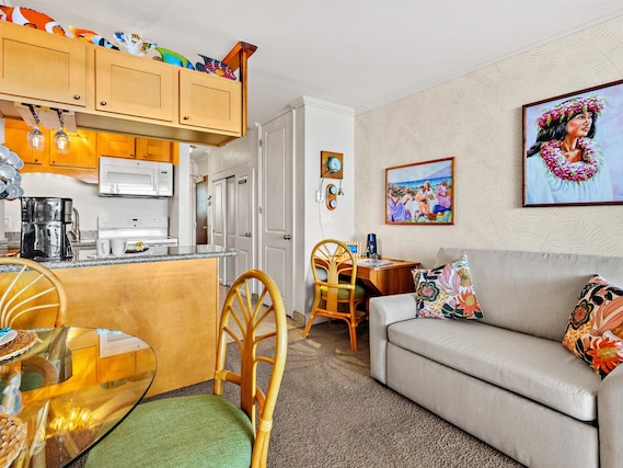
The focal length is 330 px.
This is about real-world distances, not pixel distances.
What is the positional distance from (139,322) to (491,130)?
299 centimetres

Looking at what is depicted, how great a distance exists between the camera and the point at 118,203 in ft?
13.7

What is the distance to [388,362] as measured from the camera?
2.28 m

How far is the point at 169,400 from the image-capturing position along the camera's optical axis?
1.15 m

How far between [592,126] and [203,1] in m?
2.65

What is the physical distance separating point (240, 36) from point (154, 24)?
1.94ft

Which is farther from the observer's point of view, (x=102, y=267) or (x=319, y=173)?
(x=319, y=173)

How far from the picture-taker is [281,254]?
4065mm

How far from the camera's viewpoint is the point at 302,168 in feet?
12.1

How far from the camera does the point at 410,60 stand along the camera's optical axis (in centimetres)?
284

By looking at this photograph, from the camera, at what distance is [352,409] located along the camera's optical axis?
201cm

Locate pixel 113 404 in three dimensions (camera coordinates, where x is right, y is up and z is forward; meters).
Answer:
(-0.52, -0.45, 0.85)

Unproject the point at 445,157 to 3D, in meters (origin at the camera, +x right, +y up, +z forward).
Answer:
(1.24, 0.71, 3.10)

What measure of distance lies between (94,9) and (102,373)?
2.31 meters

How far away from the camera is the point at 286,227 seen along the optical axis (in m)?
3.96

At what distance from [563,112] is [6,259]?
339cm

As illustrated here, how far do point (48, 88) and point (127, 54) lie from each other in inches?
18.9

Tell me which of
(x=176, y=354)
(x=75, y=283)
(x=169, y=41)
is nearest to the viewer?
(x=75, y=283)

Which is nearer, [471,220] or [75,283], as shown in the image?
[75,283]

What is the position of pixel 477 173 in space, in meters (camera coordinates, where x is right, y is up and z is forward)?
(1.42, 0.51, 2.86)

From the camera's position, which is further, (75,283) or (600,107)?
(600,107)

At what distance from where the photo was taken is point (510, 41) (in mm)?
2528

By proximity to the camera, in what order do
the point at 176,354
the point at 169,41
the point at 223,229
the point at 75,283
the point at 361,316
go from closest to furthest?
the point at 75,283
the point at 176,354
the point at 169,41
the point at 361,316
the point at 223,229
